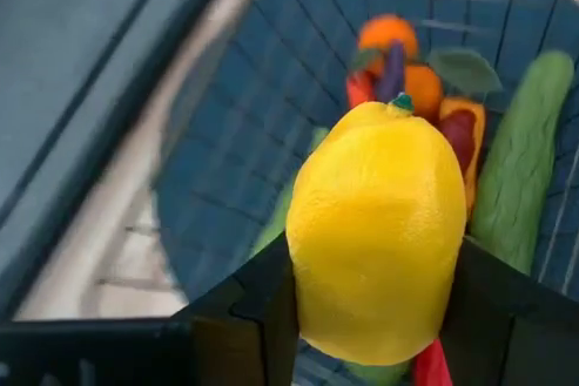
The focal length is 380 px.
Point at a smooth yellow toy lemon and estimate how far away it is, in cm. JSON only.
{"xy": [376, 216], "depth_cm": 7.6}
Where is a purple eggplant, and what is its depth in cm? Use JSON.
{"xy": [389, 86], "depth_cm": 23.0}
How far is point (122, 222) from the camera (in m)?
0.353
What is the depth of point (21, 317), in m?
0.354
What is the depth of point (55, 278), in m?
0.357
